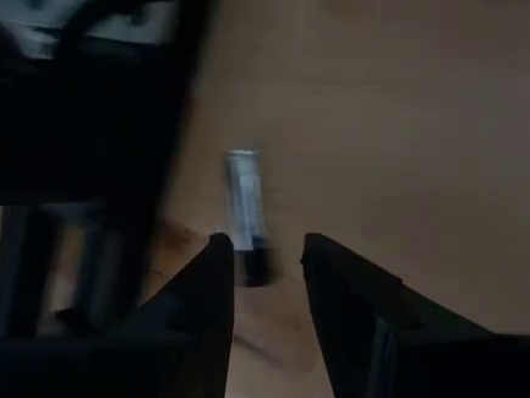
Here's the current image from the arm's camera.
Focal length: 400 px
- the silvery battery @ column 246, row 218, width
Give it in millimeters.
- about 11 millimetres
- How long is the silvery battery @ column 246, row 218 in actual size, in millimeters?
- about 45 millimetres
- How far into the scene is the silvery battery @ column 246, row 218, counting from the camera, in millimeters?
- about 132 millimetres
